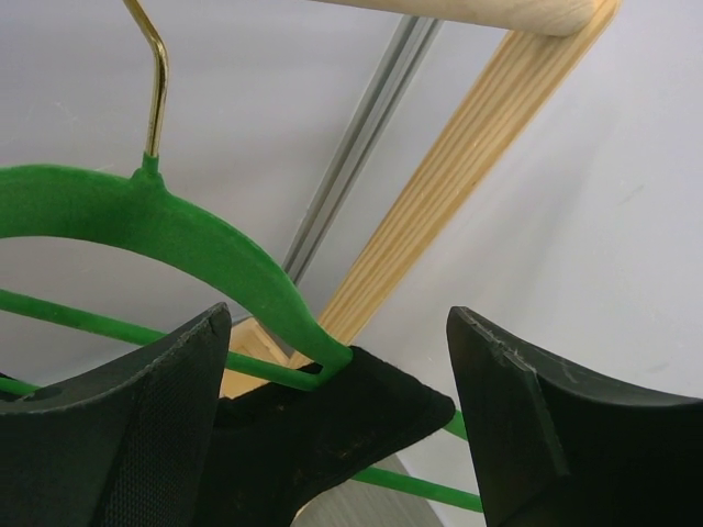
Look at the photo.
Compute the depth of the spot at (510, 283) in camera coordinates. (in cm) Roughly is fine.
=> 46 cm
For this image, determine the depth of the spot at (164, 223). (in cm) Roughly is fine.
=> 11 cm
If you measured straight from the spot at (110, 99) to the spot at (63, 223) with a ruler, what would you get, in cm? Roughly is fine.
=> 26 cm
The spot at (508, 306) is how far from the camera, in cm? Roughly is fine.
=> 47 cm
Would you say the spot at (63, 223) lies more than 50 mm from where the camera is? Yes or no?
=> yes
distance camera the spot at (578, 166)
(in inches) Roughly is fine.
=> 15 in
